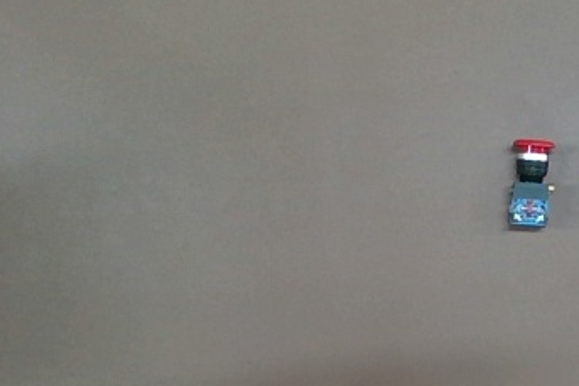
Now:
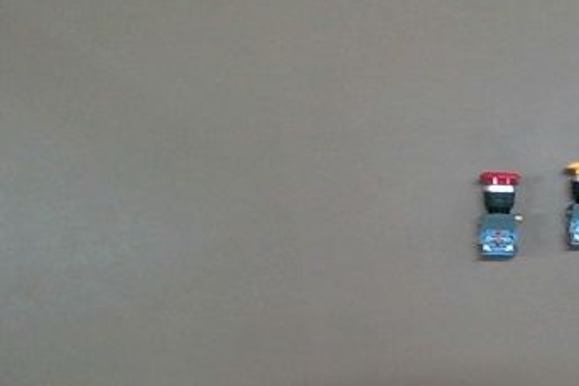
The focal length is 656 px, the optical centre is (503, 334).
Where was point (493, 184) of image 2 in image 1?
[527, 152]
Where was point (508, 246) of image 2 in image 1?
[540, 217]
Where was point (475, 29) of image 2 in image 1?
out of view
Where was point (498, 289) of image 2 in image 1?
[526, 260]
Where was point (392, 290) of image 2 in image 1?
[417, 257]
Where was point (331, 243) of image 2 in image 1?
[357, 205]
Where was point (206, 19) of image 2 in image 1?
out of view
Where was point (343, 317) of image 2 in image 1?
[366, 282]
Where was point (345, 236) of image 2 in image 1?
[371, 199]
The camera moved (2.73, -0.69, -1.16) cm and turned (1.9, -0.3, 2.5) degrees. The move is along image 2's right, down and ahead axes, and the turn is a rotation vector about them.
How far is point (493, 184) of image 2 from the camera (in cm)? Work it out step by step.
Match in image 1: (527, 152)
Lens distortion: small
Corrected for the turn = (527, 152) rotated by (-1.9, 0.3, -2.5) degrees = (523, 174)
Parallax in x = 523 - 493 = 30 px
Pixels from centre = 523 - 503 = 20 px
Depth = (focal length * move right - pixels from centre * move ahead) / parallax = (656 * 2.73 - 20 * (-1.16)) / 30 = (1790.88 - (-23.2)) / 30 = 1814.08 / 30 = 60.5 cm
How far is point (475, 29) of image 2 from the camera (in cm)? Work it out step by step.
Match in image 1: out of view, so can't triangulate
Depth by eye ~ 60.7 cm
